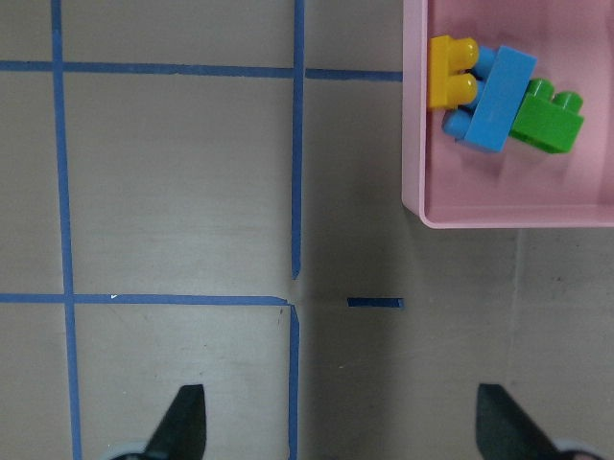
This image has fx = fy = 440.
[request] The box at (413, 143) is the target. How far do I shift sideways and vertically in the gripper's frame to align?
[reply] 0.080 metres right / 0.110 metres up
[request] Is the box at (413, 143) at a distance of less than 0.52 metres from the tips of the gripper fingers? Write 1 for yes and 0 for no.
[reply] 1
